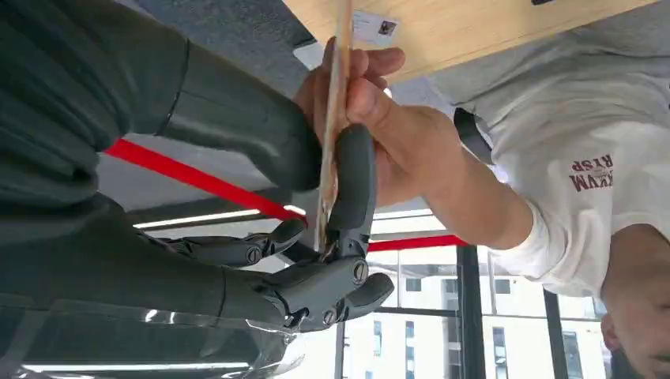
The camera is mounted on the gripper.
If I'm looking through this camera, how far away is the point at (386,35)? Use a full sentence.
The distance between the lens and the point at (386,35) is 52.3cm.
